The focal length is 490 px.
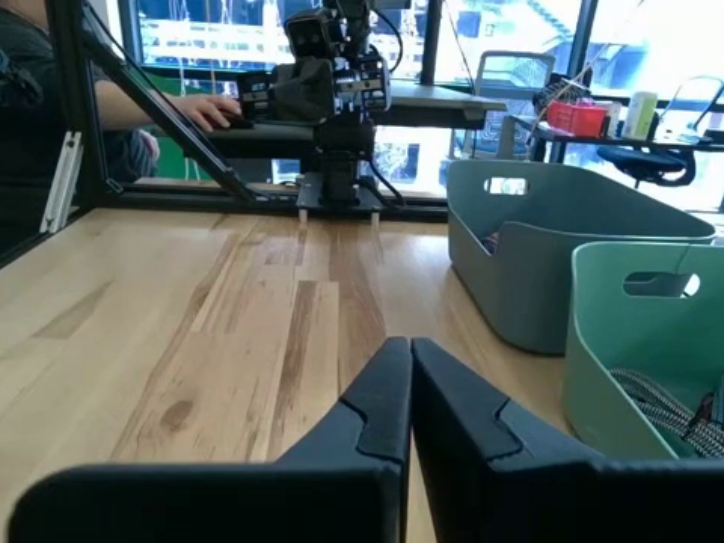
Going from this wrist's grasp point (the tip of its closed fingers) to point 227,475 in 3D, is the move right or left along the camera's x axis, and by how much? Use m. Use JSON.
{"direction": "left", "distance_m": 0.022}

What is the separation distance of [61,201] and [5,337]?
0.294 metres

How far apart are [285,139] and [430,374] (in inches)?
39.58

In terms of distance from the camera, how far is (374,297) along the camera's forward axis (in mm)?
505

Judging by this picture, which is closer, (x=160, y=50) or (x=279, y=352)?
(x=279, y=352)

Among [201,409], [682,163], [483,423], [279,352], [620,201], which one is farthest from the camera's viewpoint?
[682,163]

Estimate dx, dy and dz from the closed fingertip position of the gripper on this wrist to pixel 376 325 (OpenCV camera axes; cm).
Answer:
(0.2, 3.1, 34.8)

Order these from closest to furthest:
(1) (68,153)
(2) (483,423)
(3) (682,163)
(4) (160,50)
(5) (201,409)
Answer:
(2) (483,423) → (5) (201,409) → (1) (68,153) → (3) (682,163) → (4) (160,50)

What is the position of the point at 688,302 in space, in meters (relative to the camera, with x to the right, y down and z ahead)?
(0.245, 0.023, 0.359)

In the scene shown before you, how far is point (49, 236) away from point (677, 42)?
4.140m

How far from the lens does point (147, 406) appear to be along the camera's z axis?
0.336 m

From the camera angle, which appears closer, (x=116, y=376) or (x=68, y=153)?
(x=116, y=376)

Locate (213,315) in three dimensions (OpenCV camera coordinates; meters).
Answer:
(-0.137, 0.041, 0.453)

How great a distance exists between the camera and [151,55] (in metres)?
3.358

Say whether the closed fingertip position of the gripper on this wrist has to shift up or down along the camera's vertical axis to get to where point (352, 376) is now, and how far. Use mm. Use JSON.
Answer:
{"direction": "down", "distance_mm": 63}

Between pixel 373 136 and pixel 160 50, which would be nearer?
pixel 373 136

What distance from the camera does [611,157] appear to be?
2.817m

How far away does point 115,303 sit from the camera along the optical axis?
18.21 inches

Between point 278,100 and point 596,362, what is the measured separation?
15.74 inches

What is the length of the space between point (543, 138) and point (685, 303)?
85.41 inches

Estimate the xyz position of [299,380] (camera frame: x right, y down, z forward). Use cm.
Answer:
(-4.8, 8.4, 37.3)

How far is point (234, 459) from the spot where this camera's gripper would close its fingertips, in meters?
0.231

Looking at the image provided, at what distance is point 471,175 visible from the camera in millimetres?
596

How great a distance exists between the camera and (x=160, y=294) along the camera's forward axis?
483 millimetres

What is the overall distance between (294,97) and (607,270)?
353mm

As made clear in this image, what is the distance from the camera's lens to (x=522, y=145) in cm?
265.2

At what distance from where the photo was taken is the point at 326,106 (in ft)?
1.769
